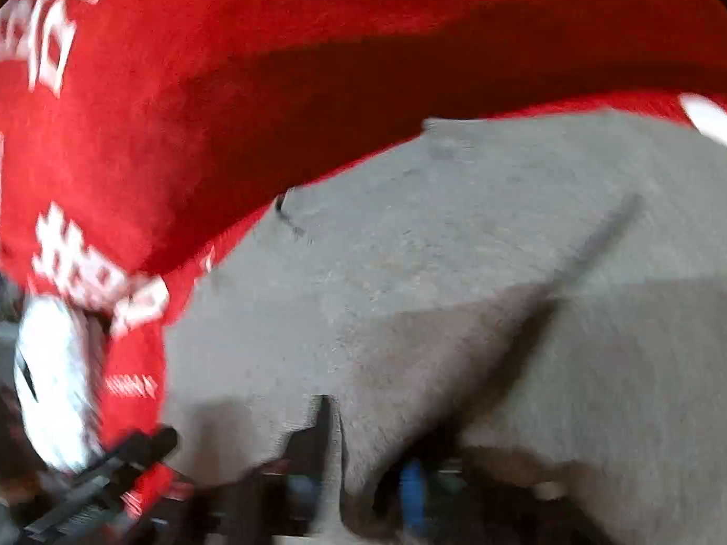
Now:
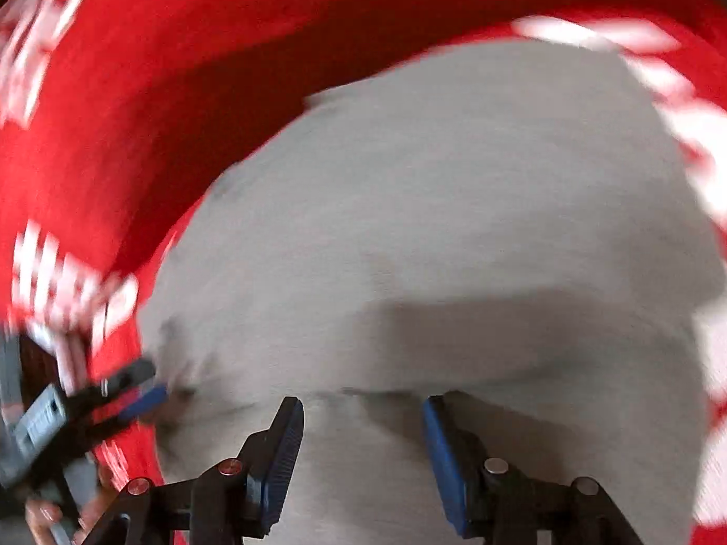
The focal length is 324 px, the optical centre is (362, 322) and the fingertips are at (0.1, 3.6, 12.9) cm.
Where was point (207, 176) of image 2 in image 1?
[271, 188]
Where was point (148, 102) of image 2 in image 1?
[204, 86]
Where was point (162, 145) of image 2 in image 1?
[216, 144]
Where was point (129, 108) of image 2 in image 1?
[176, 90]
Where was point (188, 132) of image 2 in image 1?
[253, 133]
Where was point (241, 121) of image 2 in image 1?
[329, 132]
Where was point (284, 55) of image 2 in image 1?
[410, 59]
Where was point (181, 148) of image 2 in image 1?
[243, 149]
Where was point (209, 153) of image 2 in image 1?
[280, 162]
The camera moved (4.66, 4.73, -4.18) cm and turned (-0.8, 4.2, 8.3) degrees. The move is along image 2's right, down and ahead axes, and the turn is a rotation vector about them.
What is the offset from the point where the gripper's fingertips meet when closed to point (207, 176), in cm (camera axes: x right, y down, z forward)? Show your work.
Same point in image 1: (271, 188)
Lens distortion: too large to triangulate
Estimated depth ≈ 26.1 cm
Right of the camera ≈ -14.8 cm
Down from the camera ≈ -14.1 cm
Offset = (right, down, depth) - fingertips = (-14.8, -14.1, 26.1) - (0.1, 3.6, 12.9) = (-14.9, -17.7, 13.2) cm
Would closing now pinch that exact spot? no
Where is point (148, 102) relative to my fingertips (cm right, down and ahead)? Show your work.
Same point in image 1: (204, 86)
Lens distortion: too large to triangulate
Estimated depth ≈ 15.7 cm
Right of the camera ≈ -15.8 cm
Down from the camera ≈ -16.4 cm
Offset = (right, down, depth) - fingertips = (-15.8, -16.4, 15.7) - (0.1, 3.6, 12.9) = (-15.9, -20.0, 2.8) cm
Would closing now pinch that exact spot? no
